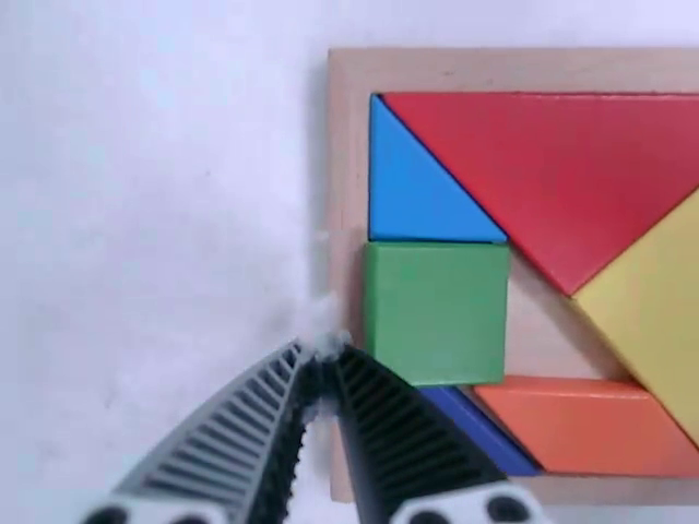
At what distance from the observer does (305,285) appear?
0.442 ft

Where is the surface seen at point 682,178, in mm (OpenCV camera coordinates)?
(81, -20, 120)

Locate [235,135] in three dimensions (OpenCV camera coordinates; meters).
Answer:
(-0.029, -0.032, 0.126)

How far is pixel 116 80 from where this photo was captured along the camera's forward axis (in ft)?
0.402

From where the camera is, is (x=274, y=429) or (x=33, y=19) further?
(x=33, y=19)

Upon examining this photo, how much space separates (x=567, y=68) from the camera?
117 mm

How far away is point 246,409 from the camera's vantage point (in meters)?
0.099

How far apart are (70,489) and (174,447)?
0.287 ft

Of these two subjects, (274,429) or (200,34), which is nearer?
(274,429)

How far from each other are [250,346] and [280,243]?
3.1 centimetres

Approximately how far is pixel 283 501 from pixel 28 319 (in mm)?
93

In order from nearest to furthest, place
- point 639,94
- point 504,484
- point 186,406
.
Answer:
point 504,484 < point 639,94 < point 186,406

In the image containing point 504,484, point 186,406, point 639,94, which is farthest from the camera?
point 186,406

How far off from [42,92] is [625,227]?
149mm

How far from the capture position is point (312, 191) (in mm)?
129

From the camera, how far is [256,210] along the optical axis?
0.130 m

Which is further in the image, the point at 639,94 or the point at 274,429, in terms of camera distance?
the point at 639,94

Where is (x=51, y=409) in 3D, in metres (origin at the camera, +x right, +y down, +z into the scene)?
(-0.086, 0.043, 0.144)

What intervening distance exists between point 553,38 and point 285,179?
74 mm

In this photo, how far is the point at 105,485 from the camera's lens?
0.149 meters

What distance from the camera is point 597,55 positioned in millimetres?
117

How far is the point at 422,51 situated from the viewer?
11.7cm

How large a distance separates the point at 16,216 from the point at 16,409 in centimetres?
5.7
